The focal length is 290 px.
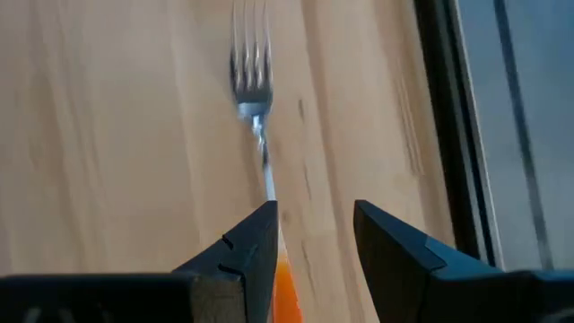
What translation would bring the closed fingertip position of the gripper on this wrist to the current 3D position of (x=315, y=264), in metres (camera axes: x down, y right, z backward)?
(0.046, 0.004, -0.078)

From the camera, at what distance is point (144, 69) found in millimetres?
168

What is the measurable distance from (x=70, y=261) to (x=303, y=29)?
0.194 metres

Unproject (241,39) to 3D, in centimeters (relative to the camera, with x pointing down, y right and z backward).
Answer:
(-7.9, -3.3, -18.6)

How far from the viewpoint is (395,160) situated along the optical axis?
211mm

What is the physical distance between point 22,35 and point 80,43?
0.025 m

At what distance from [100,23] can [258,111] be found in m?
0.101

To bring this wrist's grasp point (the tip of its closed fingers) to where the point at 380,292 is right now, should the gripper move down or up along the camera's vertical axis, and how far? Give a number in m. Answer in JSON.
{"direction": "down", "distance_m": 0.018}

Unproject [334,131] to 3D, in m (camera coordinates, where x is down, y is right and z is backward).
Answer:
(-0.021, 0.028, -0.199)

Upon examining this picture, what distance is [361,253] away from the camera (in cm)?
9.6

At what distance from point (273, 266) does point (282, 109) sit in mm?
119

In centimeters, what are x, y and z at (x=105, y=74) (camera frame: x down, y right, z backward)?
(-5.0, -10.5, -16.2)

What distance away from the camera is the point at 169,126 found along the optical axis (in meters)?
0.169

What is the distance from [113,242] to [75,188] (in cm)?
3.5

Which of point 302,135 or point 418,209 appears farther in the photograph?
point 418,209

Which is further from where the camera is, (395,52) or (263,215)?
(395,52)

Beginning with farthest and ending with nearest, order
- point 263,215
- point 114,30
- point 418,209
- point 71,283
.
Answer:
1. point 418,209
2. point 114,30
3. point 263,215
4. point 71,283

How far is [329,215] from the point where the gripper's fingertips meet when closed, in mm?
87

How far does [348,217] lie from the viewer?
0.197m

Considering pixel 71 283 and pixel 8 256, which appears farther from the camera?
pixel 8 256

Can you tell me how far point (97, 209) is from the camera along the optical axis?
0.155 meters

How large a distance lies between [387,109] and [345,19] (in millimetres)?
71

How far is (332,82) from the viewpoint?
0.202 m

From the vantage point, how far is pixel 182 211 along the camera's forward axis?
0.549ft

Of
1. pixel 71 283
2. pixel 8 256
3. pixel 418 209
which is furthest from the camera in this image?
pixel 418 209

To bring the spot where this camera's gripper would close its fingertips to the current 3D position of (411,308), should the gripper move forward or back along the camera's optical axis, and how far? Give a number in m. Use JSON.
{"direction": "back", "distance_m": 0.043}

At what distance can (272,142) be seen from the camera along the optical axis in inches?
7.32
